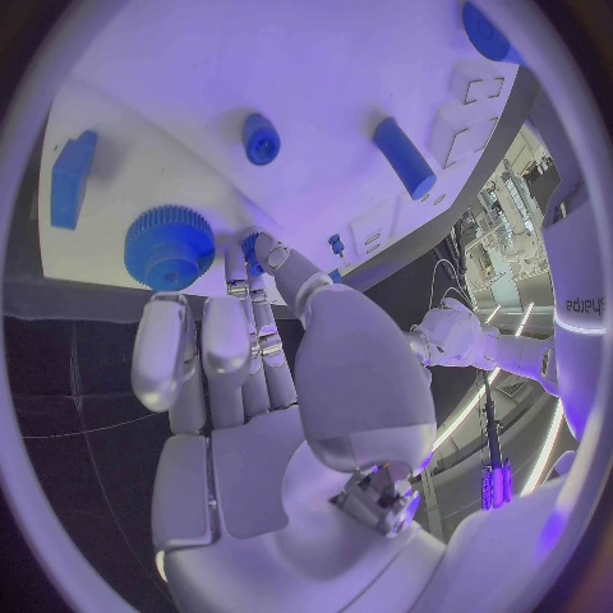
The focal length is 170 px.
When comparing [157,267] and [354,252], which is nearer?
[157,267]

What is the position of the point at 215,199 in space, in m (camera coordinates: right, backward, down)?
(-0.050, -0.086, -0.049)

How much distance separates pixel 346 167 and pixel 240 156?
0.209ft

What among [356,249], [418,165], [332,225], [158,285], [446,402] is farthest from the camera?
[446,402]

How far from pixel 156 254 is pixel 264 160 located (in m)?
0.071

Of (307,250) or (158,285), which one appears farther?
(307,250)

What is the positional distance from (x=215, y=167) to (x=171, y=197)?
0.032 metres

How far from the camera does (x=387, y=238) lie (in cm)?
24.8

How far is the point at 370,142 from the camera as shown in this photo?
7.8 cm

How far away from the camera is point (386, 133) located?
6.7cm

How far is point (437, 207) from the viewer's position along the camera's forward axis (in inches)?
8.55

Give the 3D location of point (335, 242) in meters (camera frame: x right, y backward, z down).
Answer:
(0.039, -0.189, -0.059)

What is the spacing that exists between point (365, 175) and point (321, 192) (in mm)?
34

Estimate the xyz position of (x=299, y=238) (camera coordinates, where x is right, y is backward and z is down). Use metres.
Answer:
(-0.002, -0.163, -0.053)

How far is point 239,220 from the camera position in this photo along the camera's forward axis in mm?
109

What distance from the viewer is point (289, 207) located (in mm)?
104

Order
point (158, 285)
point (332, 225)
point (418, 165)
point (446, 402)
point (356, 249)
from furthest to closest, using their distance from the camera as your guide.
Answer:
point (446, 402) > point (356, 249) > point (332, 225) > point (158, 285) > point (418, 165)

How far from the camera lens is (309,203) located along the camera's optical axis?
0.109 m

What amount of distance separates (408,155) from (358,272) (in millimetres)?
331

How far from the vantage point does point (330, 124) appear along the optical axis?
0.063 meters

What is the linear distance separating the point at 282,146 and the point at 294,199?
3.5 cm

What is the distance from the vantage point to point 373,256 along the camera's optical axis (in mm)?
320
